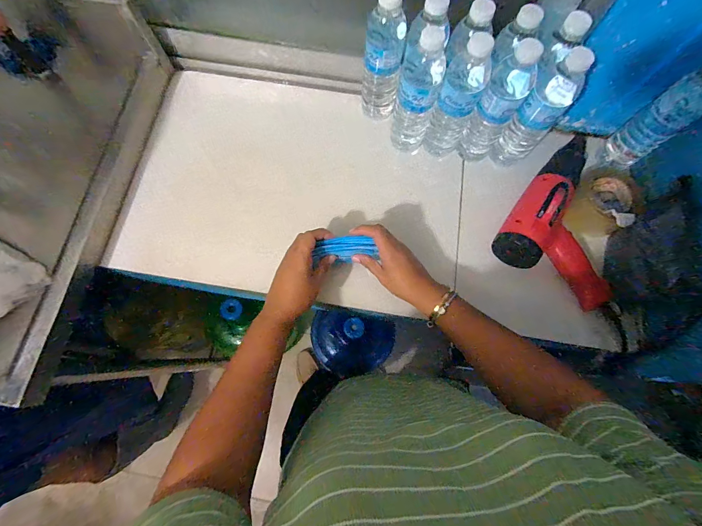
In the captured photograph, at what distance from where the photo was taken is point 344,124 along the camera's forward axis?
2.114 ft

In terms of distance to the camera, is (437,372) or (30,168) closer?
(437,372)

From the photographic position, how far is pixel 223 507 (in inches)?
10.61

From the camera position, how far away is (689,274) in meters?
0.434

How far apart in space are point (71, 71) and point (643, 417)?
106.8 cm

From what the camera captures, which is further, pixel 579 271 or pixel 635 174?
pixel 635 174

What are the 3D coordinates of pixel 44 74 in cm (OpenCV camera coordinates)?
(-55.5, -34.2, 58.3)

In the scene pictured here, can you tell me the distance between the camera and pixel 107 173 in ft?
1.742

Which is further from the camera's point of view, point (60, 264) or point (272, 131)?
point (272, 131)

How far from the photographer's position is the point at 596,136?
1.932 feet

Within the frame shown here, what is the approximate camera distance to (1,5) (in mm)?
520

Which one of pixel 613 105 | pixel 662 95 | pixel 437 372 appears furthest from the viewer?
pixel 613 105

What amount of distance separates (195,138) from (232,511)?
0.603 m

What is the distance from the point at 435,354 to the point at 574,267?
0.896 feet

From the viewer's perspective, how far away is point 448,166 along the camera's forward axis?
1.968 feet

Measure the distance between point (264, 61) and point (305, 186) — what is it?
0.240 meters

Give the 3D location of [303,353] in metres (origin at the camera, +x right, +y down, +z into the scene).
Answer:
(-0.185, 0.353, 1.248)

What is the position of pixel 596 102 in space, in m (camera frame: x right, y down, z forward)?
(0.424, -0.276, 0.554)

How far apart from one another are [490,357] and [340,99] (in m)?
0.534

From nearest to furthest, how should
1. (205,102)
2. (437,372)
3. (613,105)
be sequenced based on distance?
(437,372)
(613,105)
(205,102)

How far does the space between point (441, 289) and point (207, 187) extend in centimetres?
49.0

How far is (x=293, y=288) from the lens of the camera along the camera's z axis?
428 mm

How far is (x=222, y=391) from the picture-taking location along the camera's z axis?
347mm
